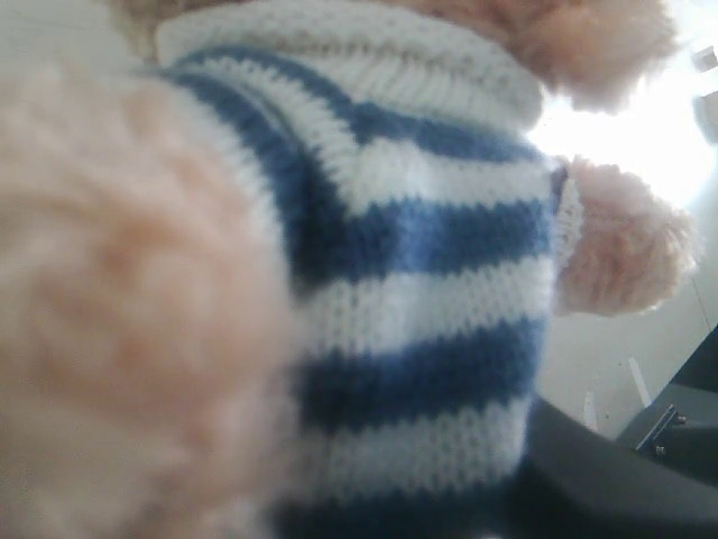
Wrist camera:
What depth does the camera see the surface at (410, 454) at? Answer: It's roughly 0.070m from the lens.
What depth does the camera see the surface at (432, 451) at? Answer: It's roughly 0.070m from the lens.
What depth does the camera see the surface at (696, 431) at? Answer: It's roughly 0.482m from the lens.
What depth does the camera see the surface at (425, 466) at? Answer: It's roughly 0.070m from the lens.
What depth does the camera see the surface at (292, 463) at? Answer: It's roughly 0.071m from the lens.
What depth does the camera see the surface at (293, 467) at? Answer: It's roughly 0.071m from the lens.
